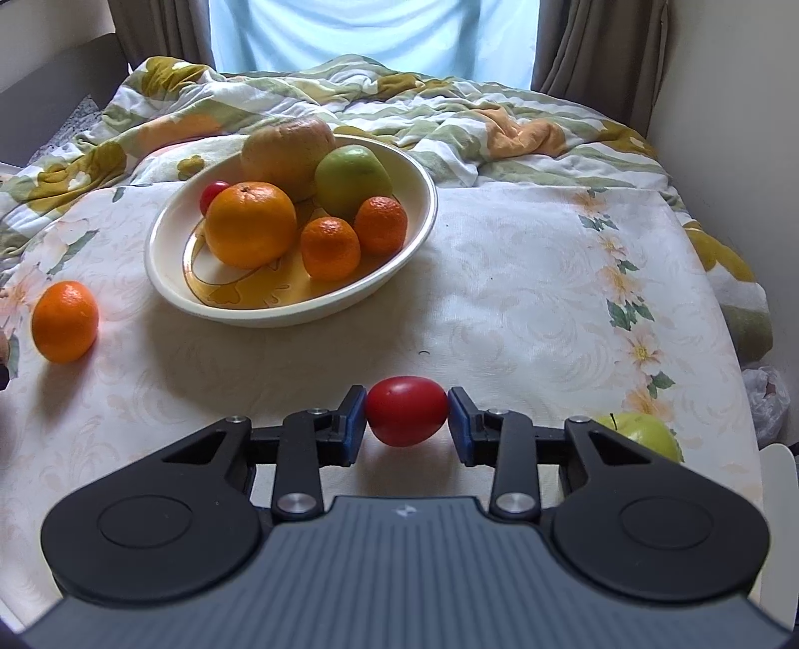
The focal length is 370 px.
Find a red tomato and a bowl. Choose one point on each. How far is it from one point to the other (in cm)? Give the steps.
Red tomato: at (406, 409), depth ≈ 12.1 cm
Bowl: at (170, 230), depth ≈ 22.0 cm
Offset across the image ≈ 18.6 cm
Depth offset = 22.0 - 12.1 = 9.9 cm
Distance = sqrt(offset across the image^2 + depth offset^2) = sqrt(18.6^2 + 9.9^2) = 21.1 cm
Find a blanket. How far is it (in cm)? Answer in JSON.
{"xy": [473, 134], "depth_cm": 64.9}
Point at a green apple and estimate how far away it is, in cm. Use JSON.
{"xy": [644, 429], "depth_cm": 11.4}
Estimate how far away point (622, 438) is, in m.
0.08
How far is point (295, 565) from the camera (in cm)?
4.2
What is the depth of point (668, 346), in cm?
19.1
